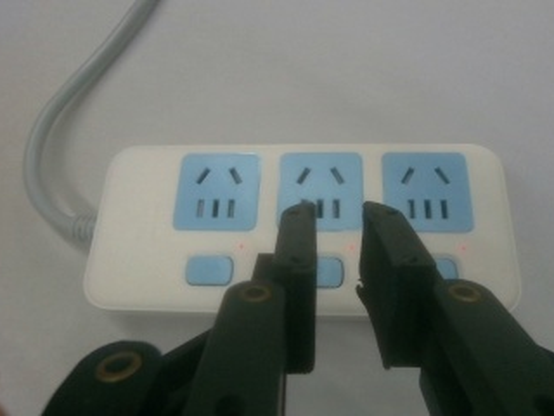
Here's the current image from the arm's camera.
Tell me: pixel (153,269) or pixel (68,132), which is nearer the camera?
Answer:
Pixel (153,269).
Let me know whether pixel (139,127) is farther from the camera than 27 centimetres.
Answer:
No.
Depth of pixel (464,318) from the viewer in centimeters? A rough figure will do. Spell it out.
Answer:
Six centimetres.
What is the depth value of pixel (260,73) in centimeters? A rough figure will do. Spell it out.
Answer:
Twenty-one centimetres.
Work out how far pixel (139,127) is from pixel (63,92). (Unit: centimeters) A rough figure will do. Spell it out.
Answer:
Five centimetres.
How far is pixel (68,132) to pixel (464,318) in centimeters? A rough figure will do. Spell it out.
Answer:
Twenty-two centimetres.
